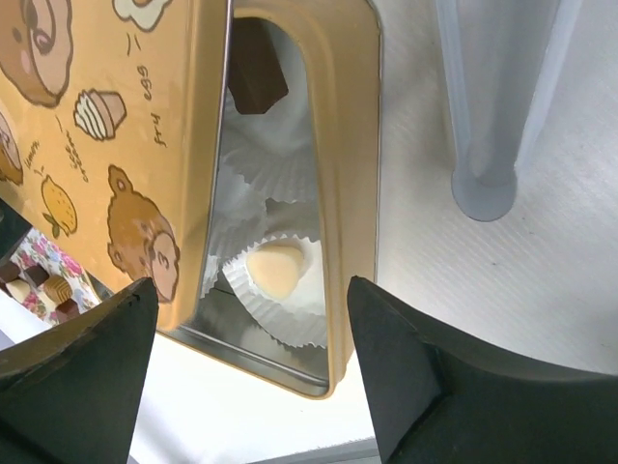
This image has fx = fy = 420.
Operator: If this photo were flipped top-to-bottom, would the dark chocolate located at [257, 78] appear to the right or left of the grey frame post located at [480, 116]?
Robot: left
Operator: If the gripper moved right, as seen from its wrist camera, would that carry it toward the grey frame post located at [480, 116]?
Robot: yes
